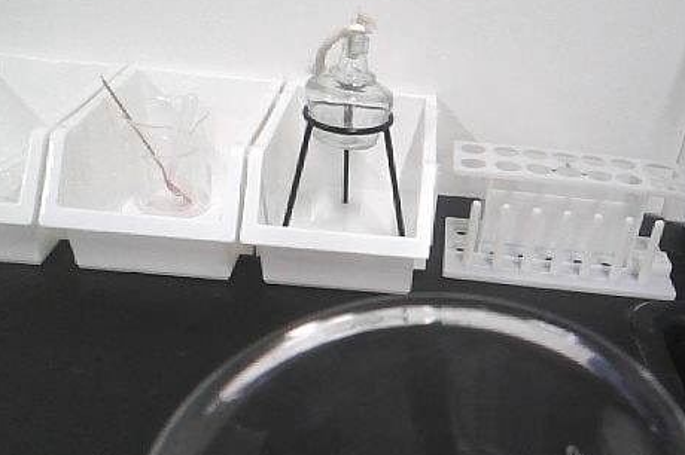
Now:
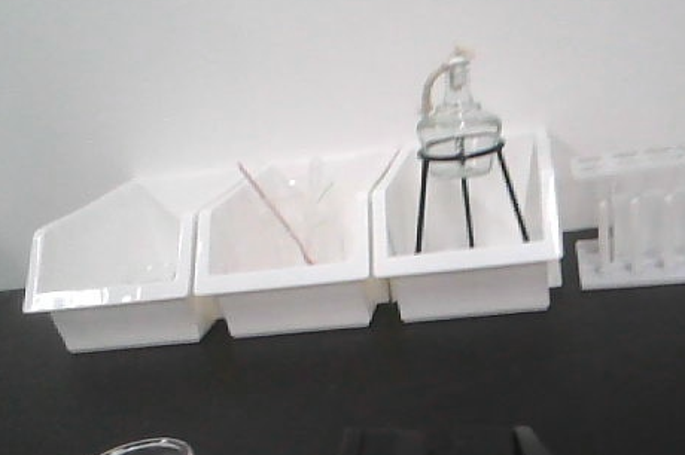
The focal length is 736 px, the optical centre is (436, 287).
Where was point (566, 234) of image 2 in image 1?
[438, 201]
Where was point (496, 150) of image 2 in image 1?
[383, 129]
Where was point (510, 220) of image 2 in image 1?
[386, 184]
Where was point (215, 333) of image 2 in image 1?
[58, 256]
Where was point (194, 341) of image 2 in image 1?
[34, 263]
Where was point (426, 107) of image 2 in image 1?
[319, 68]
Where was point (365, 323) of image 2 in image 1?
[224, 276]
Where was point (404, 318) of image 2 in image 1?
[265, 279]
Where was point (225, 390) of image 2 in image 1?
[65, 338]
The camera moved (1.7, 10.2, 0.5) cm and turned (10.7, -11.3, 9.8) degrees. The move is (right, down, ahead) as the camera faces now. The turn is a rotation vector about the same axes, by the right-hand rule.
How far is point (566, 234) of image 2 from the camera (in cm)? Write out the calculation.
Match in image 1: (438, 201)
Lens distortion: small
Without the rotation = (438, 201) rotated by (-10.7, 11.3, -9.8) degrees = (581, 327)
Shift in y = 327 - 234 = 93 px
Pixels from centre = 327 - 287 = 40 px
Depth = (focal length * move down - pixels from centre * move ahead) / shift = (736 * 10.2 - 40 * 0.5) / 93 = (7507.2 - 20) / 93 = 7487.2 / 93 = 80.5 cm
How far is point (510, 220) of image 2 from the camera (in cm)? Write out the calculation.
Match in image 1: (386, 184)
Lens distortion: small
Without the rotation = (386, 184) rotated by (-10.7, 11.3, -9.8) degrees = (526, 319)
Shift in y = 319 - 220 = 99 px
Pixels from centre = 319 - 287 = 32 px
Depth = (focal length * move down - pixels from centre * move ahead) / shift = (736 * 10.2 - 32 * 0.5) / 99 = (7507.2 - 16) / 99 = 7491.2 / 99 = 75.7 cm
